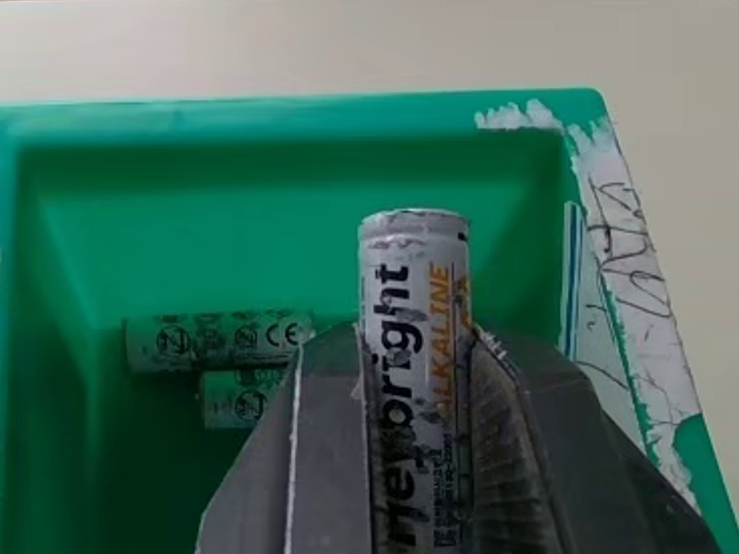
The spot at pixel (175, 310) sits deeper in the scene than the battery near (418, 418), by 0.094m.
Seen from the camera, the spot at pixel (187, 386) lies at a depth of 0.187m.
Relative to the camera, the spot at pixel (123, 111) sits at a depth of 0.136m.
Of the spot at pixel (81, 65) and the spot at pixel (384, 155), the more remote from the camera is the spot at pixel (81, 65).
